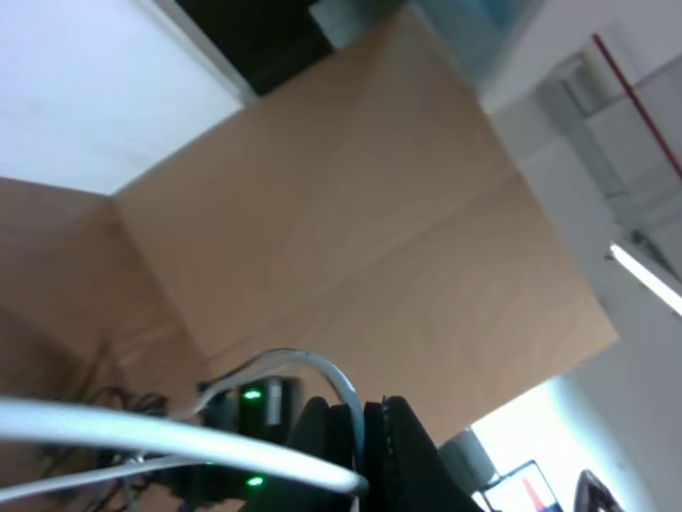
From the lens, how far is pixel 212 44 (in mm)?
801

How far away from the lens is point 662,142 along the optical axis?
2.860m

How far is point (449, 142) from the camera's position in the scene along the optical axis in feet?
3.063

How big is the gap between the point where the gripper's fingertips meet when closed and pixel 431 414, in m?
0.928

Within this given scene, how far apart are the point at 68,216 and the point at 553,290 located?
0.939 m

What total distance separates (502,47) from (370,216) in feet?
6.888

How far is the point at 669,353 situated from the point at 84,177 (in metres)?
3.826

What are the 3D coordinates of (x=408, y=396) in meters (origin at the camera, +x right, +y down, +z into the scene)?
(0.141, 0.292, 0.958)

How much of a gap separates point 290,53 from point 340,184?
0.300m

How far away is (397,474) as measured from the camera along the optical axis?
6.3cm

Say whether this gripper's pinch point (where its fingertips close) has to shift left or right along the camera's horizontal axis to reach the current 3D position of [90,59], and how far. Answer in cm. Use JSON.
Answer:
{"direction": "left", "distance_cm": 33.6}

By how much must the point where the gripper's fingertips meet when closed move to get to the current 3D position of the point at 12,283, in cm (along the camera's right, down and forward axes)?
(-44.9, 0.4, 54.2)

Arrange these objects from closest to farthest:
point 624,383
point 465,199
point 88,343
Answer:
point 88,343 → point 465,199 → point 624,383

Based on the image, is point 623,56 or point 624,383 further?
point 624,383

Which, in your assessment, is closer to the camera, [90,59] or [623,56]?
[90,59]

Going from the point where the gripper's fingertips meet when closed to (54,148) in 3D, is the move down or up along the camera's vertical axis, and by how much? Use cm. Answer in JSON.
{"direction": "up", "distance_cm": 20.7}

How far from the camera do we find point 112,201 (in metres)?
1.014

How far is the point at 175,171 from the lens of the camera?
0.995 m

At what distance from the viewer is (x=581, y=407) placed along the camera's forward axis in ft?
10.891

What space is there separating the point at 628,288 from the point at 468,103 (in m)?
3.046

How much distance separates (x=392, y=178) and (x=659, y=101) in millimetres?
2860

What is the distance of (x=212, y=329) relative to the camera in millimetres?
995

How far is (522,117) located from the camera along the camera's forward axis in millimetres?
3384

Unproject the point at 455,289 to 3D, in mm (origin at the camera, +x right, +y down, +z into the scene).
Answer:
(236, 69, 943)

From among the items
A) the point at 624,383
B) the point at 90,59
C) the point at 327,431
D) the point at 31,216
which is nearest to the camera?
the point at 327,431

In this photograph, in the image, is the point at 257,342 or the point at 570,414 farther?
the point at 570,414

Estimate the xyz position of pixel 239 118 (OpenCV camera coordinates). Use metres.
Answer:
(-0.212, -0.287, 0.972)
